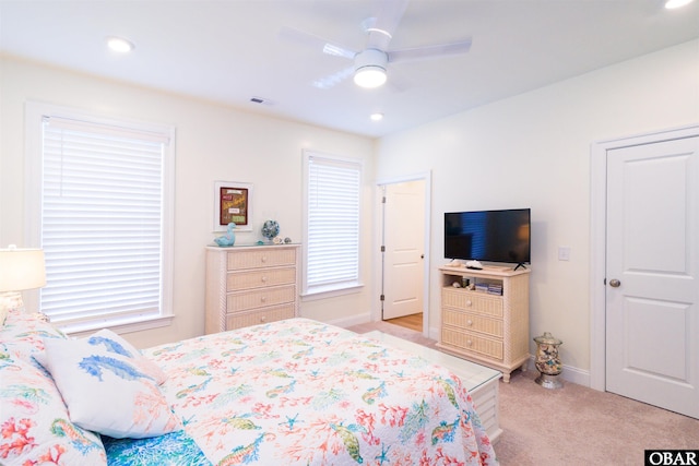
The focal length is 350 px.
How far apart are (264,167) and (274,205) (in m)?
0.46

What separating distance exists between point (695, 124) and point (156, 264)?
453 cm

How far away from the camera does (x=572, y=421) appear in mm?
2432

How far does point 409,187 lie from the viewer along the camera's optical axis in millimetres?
5391

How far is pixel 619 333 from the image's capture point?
281 cm

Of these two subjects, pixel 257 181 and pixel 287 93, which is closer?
pixel 287 93

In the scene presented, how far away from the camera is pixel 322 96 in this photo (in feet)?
11.2

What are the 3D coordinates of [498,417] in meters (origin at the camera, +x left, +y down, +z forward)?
(-1.00, 1.24, 2.34)

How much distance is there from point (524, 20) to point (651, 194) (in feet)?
5.44

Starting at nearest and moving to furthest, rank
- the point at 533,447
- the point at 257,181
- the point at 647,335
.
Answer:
1. the point at 533,447
2. the point at 647,335
3. the point at 257,181

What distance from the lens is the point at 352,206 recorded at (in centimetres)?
486

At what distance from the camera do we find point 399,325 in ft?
16.0

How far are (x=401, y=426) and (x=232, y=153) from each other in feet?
10.8

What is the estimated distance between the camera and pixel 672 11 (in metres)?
2.12

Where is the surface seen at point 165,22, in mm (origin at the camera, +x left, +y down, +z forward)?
(1165, -1334, 2201)

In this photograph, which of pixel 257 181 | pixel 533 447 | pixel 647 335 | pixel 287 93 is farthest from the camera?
pixel 257 181

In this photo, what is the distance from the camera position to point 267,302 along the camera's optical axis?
364cm

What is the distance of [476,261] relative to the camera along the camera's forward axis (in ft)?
11.5

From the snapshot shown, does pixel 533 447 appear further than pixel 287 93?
No

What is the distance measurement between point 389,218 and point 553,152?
93.5 inches

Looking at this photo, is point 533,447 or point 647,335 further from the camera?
point 647,335

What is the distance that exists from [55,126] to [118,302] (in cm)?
157

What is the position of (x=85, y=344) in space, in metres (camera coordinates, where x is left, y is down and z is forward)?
(1.02, 0.43, 1.35)
